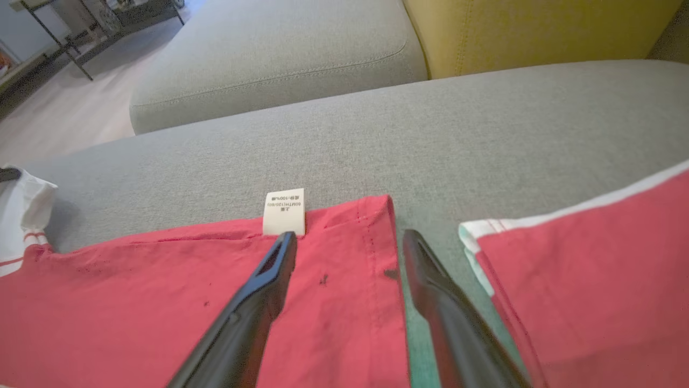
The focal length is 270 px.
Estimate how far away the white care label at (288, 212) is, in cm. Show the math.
Real span ≈ 2.7 cm
Opposite edges: (264, 212), (304, 212)
Span in pixels = 304 − 264 = 40 px
Depth = focal length × real span ÷ span in pixels = 270 × 2.7 ÷ 40 = 18.2 cm
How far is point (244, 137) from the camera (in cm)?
26.2
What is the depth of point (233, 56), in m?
0.444
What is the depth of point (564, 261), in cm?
11.4
